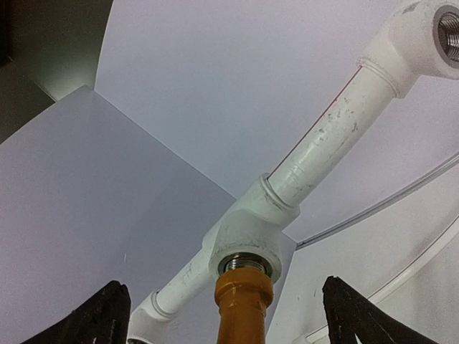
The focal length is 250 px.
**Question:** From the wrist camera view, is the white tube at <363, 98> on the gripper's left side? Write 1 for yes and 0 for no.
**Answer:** 0

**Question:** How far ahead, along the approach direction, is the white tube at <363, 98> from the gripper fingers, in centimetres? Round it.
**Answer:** 5 centimetres

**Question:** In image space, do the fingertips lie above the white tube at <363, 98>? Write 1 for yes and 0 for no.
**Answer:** 0

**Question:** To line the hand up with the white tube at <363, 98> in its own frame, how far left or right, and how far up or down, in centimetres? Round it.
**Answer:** right: 7 centimetres, up: 7 centimetres

